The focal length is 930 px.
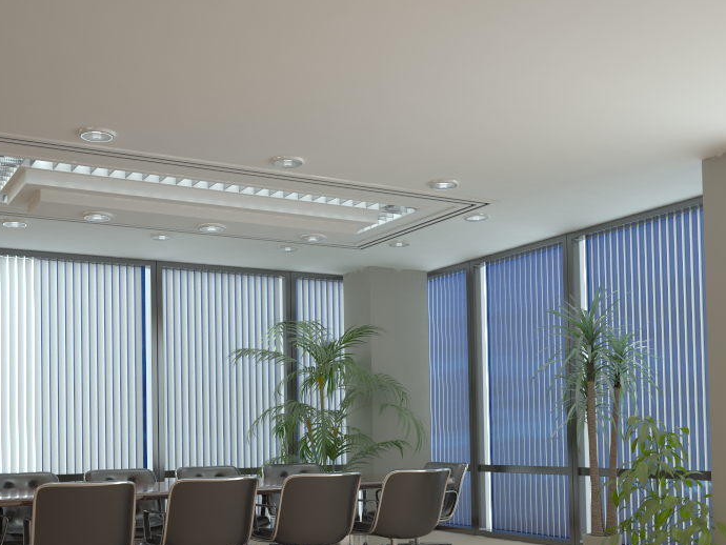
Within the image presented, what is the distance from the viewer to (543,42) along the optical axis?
482 cm

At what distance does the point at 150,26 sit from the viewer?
4497mm

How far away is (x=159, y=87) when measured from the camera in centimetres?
523

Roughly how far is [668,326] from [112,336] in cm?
556

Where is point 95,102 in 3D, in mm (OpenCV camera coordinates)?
(-1527, -958, 5419)

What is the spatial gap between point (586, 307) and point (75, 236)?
4.92 m

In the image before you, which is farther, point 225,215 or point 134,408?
point 134,408

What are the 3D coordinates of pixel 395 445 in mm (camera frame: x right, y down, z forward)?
(350, 1857, 9876)

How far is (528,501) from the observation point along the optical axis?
9509 mm

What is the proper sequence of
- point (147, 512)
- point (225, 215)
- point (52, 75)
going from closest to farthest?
point (52, 75) → point (147, 512) → point (225, 215)

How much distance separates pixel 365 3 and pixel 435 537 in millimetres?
6869

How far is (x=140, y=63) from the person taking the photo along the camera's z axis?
491 cm

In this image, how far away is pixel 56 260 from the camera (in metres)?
9.55

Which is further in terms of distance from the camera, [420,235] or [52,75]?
[420,235]

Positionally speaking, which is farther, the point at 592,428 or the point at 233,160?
the point at 592,428

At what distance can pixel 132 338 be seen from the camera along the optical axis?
9843 millimetres

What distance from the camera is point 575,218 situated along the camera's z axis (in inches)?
338

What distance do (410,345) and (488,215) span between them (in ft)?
9.21

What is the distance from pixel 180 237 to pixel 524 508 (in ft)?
14.7

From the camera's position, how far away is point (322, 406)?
388 inches

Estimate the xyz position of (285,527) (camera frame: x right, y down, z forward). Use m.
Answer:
(-0.56, 1.83, 6.51)

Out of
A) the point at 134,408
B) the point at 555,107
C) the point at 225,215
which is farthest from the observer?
the point at 134,408

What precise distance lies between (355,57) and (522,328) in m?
5.48
